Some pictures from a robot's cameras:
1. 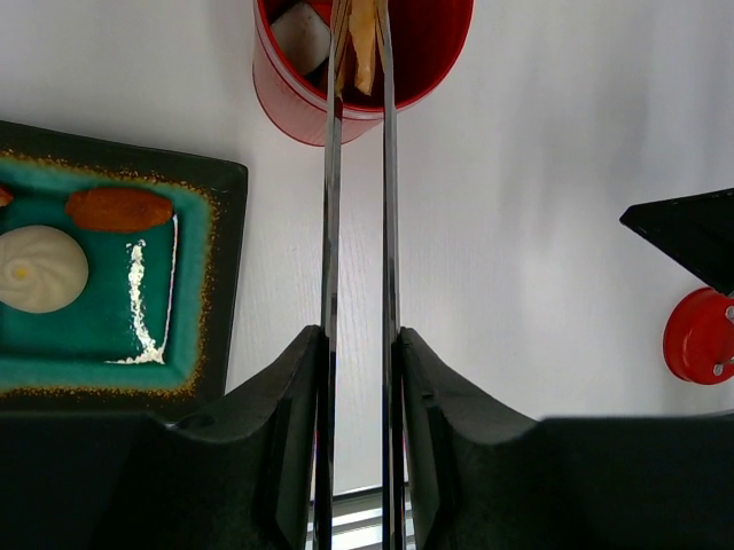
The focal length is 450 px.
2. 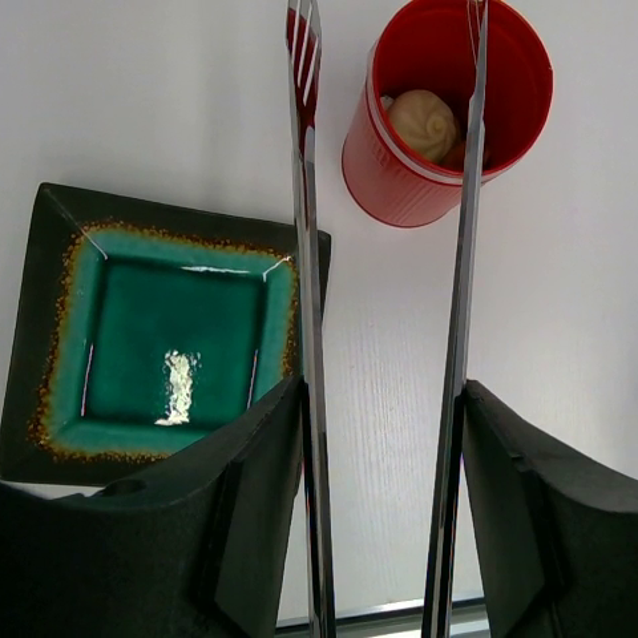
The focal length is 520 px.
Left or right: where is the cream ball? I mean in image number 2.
right
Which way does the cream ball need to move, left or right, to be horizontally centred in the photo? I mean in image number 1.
right
